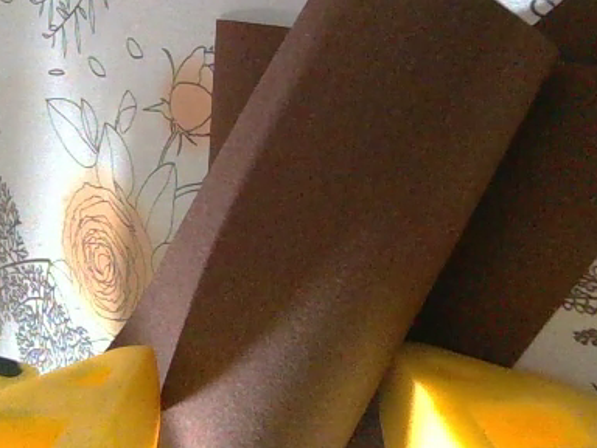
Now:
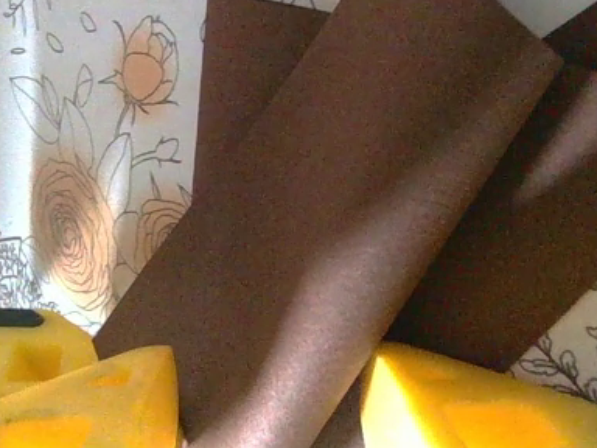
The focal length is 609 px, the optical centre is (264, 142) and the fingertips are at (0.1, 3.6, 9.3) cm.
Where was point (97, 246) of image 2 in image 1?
[132, 274]
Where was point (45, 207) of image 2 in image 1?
[78, 231]
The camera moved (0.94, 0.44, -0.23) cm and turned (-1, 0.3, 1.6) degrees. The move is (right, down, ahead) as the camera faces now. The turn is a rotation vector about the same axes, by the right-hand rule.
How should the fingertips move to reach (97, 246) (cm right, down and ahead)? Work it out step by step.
In image 1: (132, 274)
Lens distortion: small
Without the rotation = (132, 274) rotated by (1, -0.3, -1.6) degrees = (133, 267)
Parallax in x = 133 - 97 = 36 px
Pixels from centre = 133 - 264 = -131 px
Depth = (focal length * move right - pixels from centre * move ahead) / parallax = (609 * 0.94 - (-131) * (-0.23)) / 36 = (572.46 - 30.13) / 36 = 542.33 / 36 = 15.1 cm
Right of the camera = (x - centre x) * depth / focal length = (97 - 264) * 15.1 / 609 = -4.1 cm
Down from the camera = (y - centre y) * depth / focal length = (246 - 142) * 15.1 / 609 = 2.6 cm
From the fingertips = (right, down, depth) - fingertips = (-4.1, 2.6, 15.1) - (0.1, 3.6, 9.3) = (-4.2, -1.0, 5.8) cm
Between the fingers? no
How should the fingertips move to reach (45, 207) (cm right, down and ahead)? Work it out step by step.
In image 1: (78, 231)
Lens distortion: small
Without the rotation = (78, 231) rotated by (1, -0.3, -1.6) degrees = (77, 225)
Parallax in x = 77 - 45 = 32 px
Pixels from centre = 77 - 264 = -187 px
Depth = (focal length * move right - pixels from centre * move ahead) / parallax = (609 * 0.94 - (-187) * (-0.23)) / 32 = (572.46 - 43.01) / 32 = 529.45 / 32 = 16.5 cm
Right of the camera = (x - centre x) * depth / focal length = (45 - 264) * 16.5 / 609 = -5.9 cm
Down from the camera = (y - centre y) * depth / focal length = (207 - 142) * 16.5 / 609 = 1.8 cm
From the fingertips = (right, down, depth) - fingertips = (-5.9, 1.8, 16.5) - (0.1, 3.6, 9.3) = (-6.0, -1.8, 7.2) cm
Between the fingers? no
